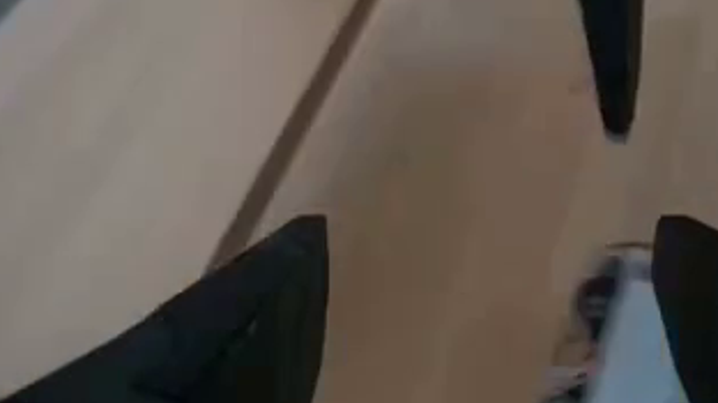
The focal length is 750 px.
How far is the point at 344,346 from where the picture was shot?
0.36 meters

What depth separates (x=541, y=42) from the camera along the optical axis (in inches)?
16.49

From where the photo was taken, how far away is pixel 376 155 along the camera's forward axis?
1.376 ft

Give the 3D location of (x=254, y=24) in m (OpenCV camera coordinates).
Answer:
(-0.039, -0.067, 0.280)

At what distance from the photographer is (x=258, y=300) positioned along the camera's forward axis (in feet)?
0.26

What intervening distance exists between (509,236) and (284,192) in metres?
0.14

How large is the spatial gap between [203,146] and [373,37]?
0.25 m

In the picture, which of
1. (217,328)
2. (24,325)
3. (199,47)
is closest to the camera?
(217,328)

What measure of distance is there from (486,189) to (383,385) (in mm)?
108

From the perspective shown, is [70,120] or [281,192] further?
[281,192]

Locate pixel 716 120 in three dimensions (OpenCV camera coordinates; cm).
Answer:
(17.4, -3.9, 34.6)

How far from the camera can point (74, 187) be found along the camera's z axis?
0.26 meters

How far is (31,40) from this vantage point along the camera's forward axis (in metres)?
0.34

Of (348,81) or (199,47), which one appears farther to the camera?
(348,81)

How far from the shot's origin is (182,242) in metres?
0.23

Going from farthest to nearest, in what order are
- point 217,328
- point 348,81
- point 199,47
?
point 348,81 → point 199,47 → point 217,328

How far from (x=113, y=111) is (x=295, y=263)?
0.21m

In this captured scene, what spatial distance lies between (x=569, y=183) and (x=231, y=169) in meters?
0.19

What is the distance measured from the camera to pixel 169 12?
0.31 metres

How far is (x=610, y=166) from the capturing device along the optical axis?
355 mm

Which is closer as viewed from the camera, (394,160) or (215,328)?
(215,328)

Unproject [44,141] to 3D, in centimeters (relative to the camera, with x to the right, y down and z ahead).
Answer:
(-11.6, -2.3, 28.7)

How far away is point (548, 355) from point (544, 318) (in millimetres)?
17
